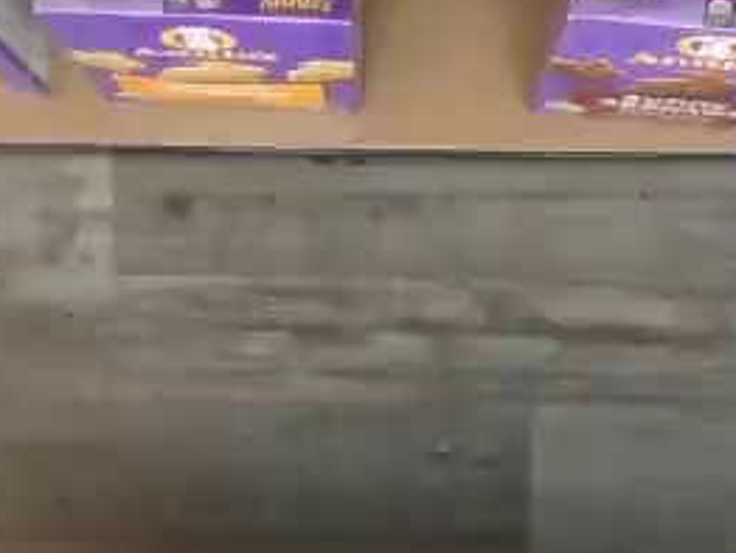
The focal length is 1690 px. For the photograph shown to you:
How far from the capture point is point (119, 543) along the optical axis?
983 mm

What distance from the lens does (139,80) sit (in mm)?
864

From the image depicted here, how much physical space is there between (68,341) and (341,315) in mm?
161

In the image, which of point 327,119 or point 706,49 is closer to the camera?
point 706,49

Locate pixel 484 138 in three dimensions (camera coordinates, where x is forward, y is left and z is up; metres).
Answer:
(0.932, -0.063, 0.074)

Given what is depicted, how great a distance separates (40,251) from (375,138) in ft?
0.706

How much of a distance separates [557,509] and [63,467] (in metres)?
0.291

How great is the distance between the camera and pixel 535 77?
0.929 m

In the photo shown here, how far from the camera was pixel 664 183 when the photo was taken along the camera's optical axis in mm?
995

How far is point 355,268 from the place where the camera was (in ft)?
3.262

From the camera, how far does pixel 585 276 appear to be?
99.2 centimetres

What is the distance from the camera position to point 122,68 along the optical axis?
842mm

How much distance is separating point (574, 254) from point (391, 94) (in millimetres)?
149

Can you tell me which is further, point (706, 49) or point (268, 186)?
point (268, 186)

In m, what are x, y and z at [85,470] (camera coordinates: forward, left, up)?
(0.987, 0.166, -0.113)

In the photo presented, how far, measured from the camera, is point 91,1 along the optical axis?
73.7 centimetres

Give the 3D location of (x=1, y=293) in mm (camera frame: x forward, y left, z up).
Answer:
(996, 216, -10)

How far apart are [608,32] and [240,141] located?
0.836 ft

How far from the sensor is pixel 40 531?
3.228 feet

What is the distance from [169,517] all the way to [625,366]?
28.1cm
